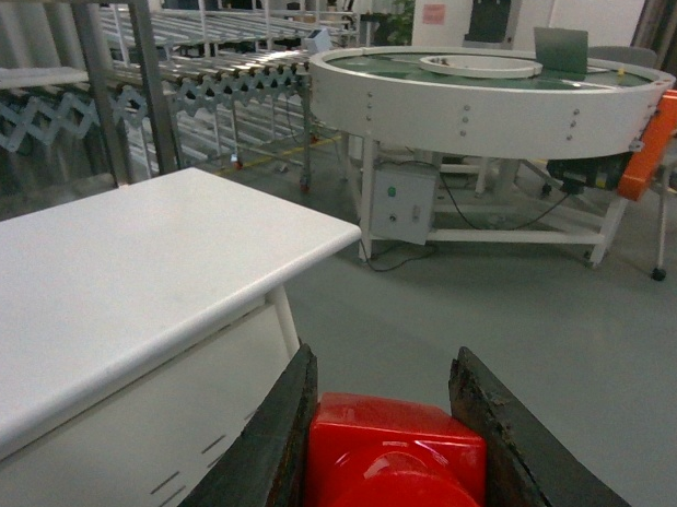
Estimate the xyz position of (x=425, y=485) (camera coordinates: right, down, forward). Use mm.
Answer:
(13, 35, 65)

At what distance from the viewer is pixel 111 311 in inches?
21.46

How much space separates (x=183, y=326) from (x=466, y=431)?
0.49m

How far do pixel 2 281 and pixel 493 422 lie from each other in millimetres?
724

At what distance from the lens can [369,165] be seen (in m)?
1.86

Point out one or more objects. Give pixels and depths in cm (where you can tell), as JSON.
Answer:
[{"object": "red block", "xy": [395, 455], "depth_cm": 7.3}, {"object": "white table", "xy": [117, 285]}]

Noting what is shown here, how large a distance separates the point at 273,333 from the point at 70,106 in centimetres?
141.6

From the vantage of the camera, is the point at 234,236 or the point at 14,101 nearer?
the point at 234,236

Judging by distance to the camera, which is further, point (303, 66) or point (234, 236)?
point (303, 66)

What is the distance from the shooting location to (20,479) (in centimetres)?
53.5

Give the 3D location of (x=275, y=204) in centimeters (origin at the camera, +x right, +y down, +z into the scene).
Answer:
(-11.9, -9.0, 82.5)

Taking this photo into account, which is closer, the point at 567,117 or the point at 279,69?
the point at 567,117

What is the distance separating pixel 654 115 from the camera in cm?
174.7

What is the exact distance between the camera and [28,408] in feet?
1.36

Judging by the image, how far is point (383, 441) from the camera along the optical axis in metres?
0.08

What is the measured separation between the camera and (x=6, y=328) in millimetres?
518

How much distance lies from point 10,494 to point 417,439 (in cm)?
66.5

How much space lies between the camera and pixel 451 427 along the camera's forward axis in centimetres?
8.5
